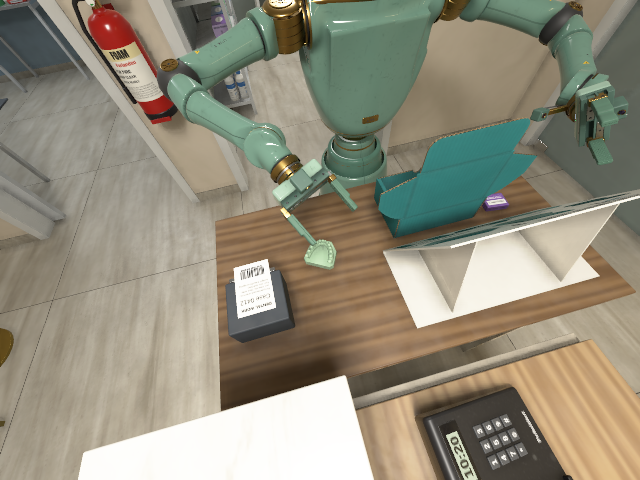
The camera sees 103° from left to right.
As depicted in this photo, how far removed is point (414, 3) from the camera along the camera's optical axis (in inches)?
26.01

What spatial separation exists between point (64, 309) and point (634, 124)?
332.8cm

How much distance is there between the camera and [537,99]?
68.81 inches

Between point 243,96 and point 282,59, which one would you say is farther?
point 282,59

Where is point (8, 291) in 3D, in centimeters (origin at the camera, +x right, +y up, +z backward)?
(-196.5, -32.5, -161.0)

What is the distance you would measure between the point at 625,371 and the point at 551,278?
1.115m

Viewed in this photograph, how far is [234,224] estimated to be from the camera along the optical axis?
2.365 feet

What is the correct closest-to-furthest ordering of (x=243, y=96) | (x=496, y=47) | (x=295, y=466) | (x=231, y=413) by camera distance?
(x=295, y=466)
(x=231, y=413)
(x=496, y=47)
(x=243, y=96)

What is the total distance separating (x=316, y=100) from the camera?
84.5 centimetres

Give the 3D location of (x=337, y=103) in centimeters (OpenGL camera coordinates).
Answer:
(5.7, 44.8, -83.7)

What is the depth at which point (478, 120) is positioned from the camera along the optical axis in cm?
192.5

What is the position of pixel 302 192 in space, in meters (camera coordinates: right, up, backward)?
(-0.033, 0.090, -0.484)

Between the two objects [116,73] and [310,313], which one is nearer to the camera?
[310,313]

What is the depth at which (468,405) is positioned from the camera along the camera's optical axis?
0.446m

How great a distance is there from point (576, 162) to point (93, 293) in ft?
10.330

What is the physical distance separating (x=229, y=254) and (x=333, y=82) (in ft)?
1.949

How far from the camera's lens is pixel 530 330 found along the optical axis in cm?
123.8

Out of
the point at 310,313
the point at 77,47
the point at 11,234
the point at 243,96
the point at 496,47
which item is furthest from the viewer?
the point at 243,96

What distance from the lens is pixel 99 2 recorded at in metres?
0.918

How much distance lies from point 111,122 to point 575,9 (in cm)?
343.6

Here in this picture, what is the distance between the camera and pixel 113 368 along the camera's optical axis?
1.307m

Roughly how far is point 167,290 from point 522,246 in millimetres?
1686

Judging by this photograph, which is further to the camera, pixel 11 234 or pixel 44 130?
pixel 44 130
